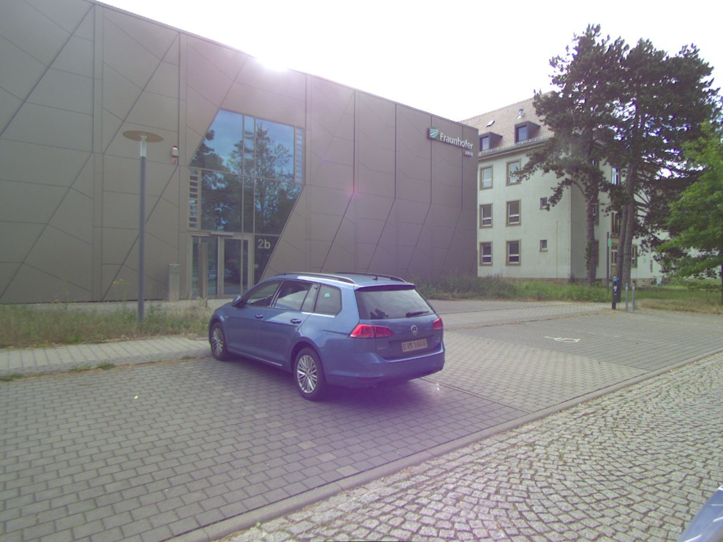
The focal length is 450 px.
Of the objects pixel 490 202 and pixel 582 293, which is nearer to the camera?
pixel 582 293

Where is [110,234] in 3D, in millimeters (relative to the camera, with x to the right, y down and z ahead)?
(-8659, -1225, 15681)

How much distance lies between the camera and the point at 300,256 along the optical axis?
20.2m

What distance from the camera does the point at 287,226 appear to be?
65.0ft

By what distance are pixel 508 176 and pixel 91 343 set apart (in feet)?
123

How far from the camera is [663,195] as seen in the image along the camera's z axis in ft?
94.6

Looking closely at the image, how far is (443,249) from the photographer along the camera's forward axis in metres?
26.0

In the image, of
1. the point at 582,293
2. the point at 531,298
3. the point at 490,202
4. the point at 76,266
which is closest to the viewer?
the point at 76,266

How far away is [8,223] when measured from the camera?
14.0 meters

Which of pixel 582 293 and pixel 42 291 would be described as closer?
pixel 42 291

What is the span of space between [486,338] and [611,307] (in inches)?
439

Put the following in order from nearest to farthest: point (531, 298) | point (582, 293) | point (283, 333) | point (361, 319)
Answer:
point (361, 319) < point (283, 333) < point (531, 298) < point (582, 293)

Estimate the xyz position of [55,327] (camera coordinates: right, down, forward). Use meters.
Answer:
(-5.75, 1.02, 8.59)

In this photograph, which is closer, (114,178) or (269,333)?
(269,333)

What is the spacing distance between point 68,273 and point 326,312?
13.2 metres

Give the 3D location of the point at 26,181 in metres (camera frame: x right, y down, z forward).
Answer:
(-10.45, -2.69, 14.25)

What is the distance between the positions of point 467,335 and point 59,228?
1333 cm

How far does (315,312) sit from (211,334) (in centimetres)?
300

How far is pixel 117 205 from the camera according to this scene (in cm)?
1579

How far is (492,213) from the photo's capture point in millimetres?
41015

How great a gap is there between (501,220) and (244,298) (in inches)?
1449

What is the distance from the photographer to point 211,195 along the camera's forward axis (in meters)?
40.5

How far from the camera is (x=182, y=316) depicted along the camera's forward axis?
10273mm
